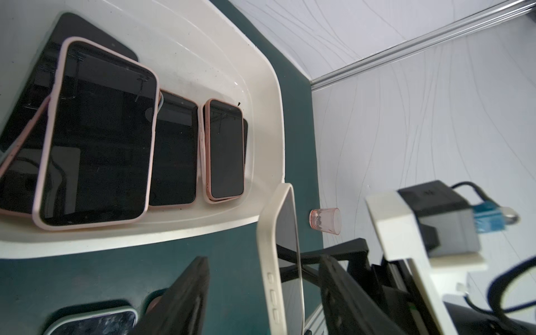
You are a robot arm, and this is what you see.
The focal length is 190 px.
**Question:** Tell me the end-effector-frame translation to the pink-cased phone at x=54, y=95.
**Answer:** 16.7 centimetres left; 6.5 centimetres up; 9.2 centimetres forward

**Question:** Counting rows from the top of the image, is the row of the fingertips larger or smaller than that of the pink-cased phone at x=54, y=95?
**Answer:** larger

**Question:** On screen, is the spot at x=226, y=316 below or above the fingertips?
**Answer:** below

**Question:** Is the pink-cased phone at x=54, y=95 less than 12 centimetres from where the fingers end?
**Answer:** no

